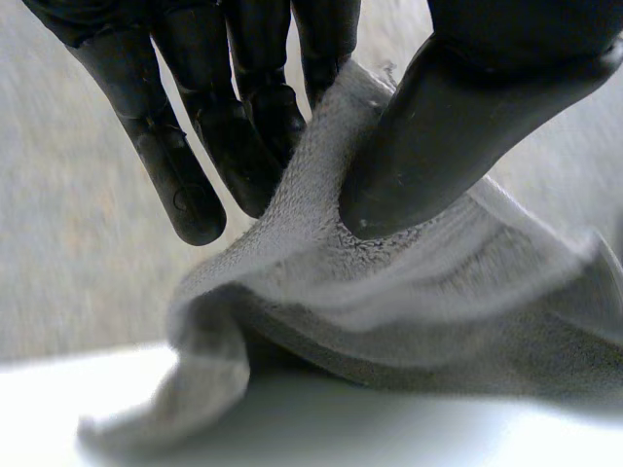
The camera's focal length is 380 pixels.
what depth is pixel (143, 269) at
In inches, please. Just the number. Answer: 19.8
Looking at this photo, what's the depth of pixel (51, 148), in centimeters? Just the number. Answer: 43.9
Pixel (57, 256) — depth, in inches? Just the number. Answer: 17.8
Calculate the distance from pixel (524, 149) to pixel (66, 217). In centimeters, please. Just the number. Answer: 93.7
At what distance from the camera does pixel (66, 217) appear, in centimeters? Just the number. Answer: 45.3
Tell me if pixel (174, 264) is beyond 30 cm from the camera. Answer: Yes.
